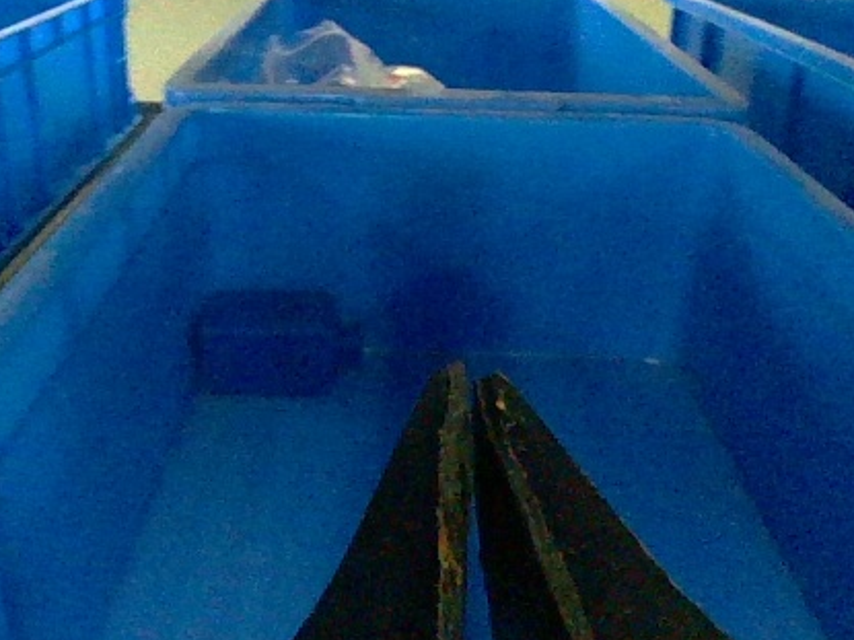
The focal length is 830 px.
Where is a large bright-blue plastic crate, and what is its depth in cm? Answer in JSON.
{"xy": [566, 60], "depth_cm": 87.5}
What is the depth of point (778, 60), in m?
0.643
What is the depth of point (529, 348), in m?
0.507
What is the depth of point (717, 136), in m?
0.450
